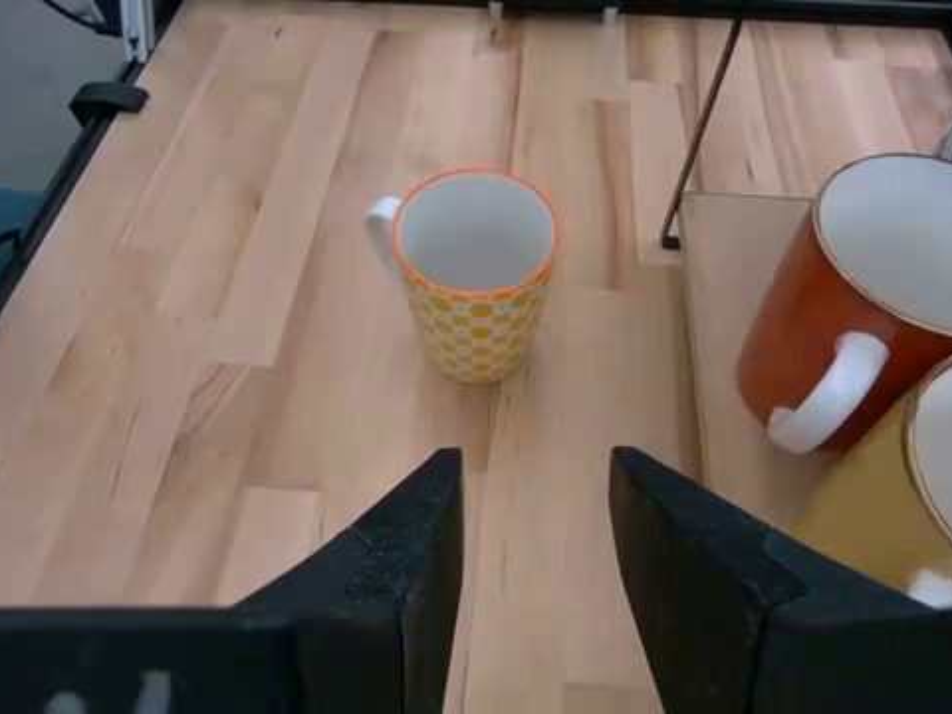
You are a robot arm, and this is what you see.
Is the closest approach of the TCP's axis to the yellow-patterned mug at [463, 237] within 4 centimeters?
a) No
b) Yes
Answer: b)
What is the current distance between the fingertips and the orange mug at [927, 274]?
a) 15 centimeters
b) 21 centimeters
Answer: b)
